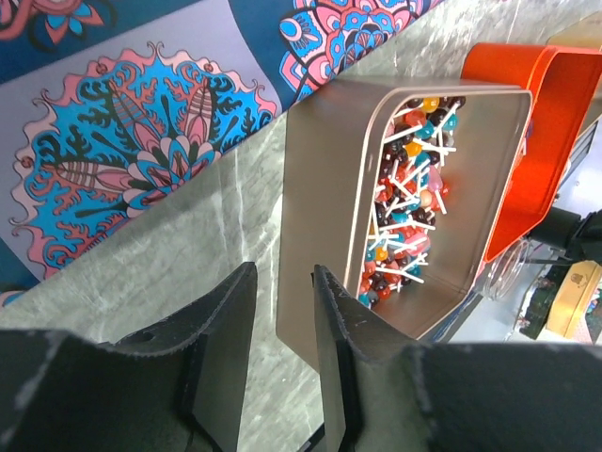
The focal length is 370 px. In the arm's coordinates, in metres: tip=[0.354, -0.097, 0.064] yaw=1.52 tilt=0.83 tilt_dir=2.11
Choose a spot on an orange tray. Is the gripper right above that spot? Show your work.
Orange tray: at (561, 75)
Going straight down, the gripper lands at: (215, 226)
Offset right in the picture ≈ 0.411 m
Offset up in the picture ≈ 0.057 m
Picture right, in the arm's axes = (cos(yaw), sin(yaw)) = (cos(1.52), sin(1.52)) = (0.051, 0.999)
Picture up, in the arm's axes = (-sin(yaw), cos(yaw)) = (-0.999, 0.051)
Move = offset right × picture right + offset up × picture up = 0.411 × (0.051, 0.999) + 0.057 × (-0.999, 0.051) = (-0.036, 0.413) m
Target = tip + move = (0.354, -0.097) + (-0.036, 0.413) = (0.318, 0.316) m
Length of the move = √((-0.036)² + 0.413²) = 0.415 m
Lined up (within 0.02 m)? 0.415 ≥ 0.02, so no
